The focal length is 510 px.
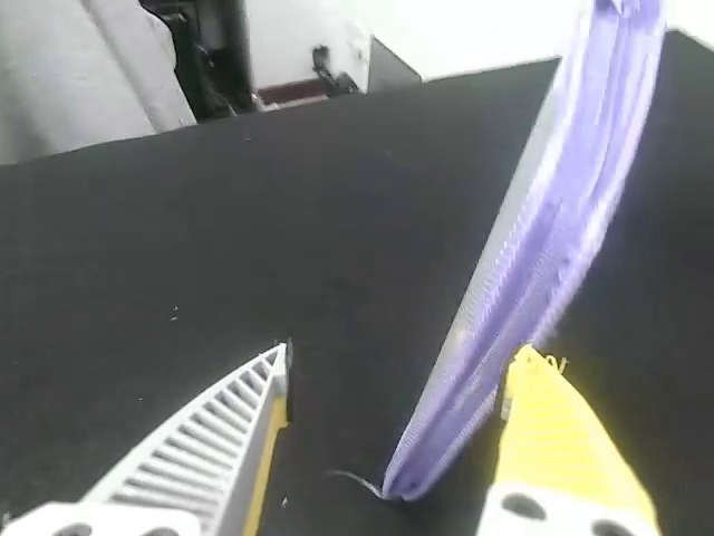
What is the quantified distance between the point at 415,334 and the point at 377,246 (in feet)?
0.277

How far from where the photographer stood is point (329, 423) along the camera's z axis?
0.959 ft

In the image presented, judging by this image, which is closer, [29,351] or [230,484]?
[230,484]

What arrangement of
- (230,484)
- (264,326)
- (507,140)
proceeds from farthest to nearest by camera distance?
(507,140) → (264,326) → (230,484)

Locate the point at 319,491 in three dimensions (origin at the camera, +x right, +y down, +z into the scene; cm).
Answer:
(-1.2, 12.0, 26.7)

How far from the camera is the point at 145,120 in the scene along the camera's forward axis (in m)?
0.610

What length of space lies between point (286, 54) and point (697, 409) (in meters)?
1.346

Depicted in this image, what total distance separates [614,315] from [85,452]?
33.9 cm

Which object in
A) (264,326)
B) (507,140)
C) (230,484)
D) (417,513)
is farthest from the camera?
(507,140)

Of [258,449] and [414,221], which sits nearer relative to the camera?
[258,449]

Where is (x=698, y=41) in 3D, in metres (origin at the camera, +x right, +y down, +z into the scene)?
(0.454, -0.281, 0.644)

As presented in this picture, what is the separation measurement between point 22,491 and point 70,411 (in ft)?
0.154

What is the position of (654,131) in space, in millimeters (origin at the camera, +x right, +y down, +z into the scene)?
(306, -129, 502)

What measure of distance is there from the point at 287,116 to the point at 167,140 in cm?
11.7

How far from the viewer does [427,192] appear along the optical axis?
43.4cm

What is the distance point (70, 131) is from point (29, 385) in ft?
1.126

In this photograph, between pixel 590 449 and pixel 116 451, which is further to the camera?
pixel 116 451

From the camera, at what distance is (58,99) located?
534 mm

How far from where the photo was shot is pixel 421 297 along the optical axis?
0.355 metres

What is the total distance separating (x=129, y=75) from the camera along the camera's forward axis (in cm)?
59.4

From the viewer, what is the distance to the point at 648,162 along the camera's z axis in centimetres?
46.6

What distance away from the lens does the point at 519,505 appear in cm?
7.6

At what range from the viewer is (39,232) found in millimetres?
396
